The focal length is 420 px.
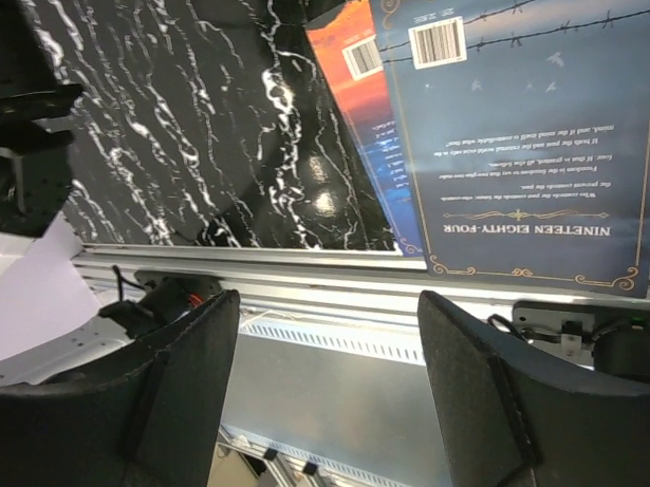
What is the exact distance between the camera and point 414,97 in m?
0.258

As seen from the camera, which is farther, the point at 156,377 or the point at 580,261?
the point at 580,261

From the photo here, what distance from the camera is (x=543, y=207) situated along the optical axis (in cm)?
25.9

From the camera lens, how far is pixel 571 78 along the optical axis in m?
0.214

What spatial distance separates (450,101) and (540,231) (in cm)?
10.4

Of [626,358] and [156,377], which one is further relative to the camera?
[626,358]

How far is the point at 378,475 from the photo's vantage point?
75.2 centimetres

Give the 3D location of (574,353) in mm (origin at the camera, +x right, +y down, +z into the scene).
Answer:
(238, 105, 388)

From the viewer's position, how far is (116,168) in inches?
22.94

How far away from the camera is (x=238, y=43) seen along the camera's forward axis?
1.251 ft

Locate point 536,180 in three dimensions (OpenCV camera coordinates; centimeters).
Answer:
(13.0, -3.9, 25.2)

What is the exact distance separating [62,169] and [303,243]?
26.1 cm

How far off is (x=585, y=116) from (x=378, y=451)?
0.641m

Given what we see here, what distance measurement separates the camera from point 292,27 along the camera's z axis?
34.9 centimetres

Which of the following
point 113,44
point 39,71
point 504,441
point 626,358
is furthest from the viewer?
point 113,44

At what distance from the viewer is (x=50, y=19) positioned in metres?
0.474

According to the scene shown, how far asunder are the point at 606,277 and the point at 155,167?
0.503 m

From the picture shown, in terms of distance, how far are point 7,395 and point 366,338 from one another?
51.5 centimetres

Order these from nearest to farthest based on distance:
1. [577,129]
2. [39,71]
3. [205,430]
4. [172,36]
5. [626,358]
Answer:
1. [205,430]
2. [577,129]
3. [39,71]
4. [626,358]
5. [172,36]

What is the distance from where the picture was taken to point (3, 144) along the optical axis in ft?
0.853

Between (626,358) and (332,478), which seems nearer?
(626,358)

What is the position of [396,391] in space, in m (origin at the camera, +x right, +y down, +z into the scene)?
(0.101, 0.207, 0.576)

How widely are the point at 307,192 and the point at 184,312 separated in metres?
0.343
